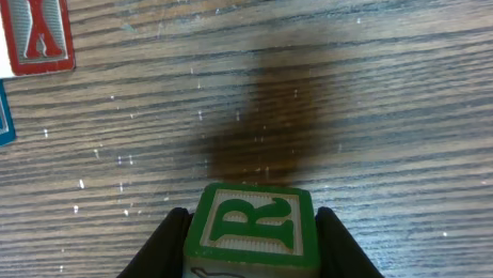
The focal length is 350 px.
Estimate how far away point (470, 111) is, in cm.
10.7
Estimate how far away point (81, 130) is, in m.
0.12
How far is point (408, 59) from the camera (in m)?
0.11
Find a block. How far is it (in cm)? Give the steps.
Position in the image: (252, 251)
Edges: (186, 241), (316, 241)
Apparent size = 316 - 186 = 130 px
True size ≈ 2.9 cm
Depth = focal length * true size / apparent size = 350 * 2.9 / 130 = 7.8 cm
